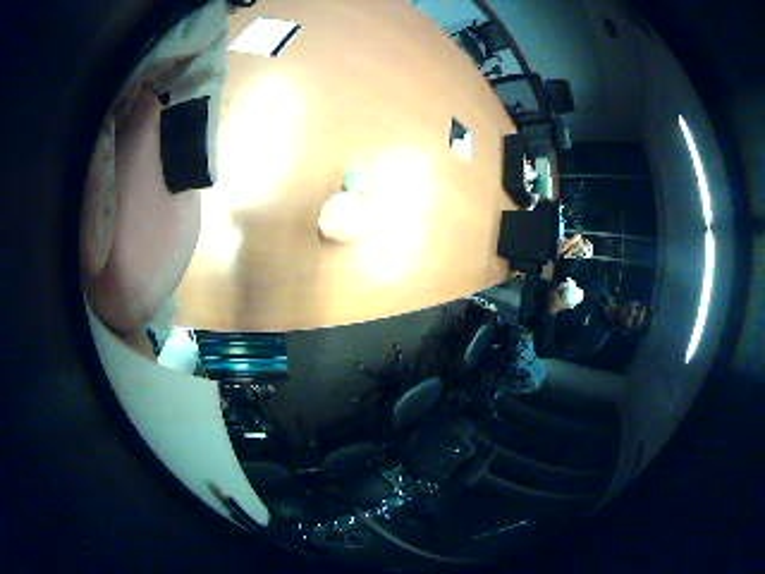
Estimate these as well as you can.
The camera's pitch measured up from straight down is 39°.
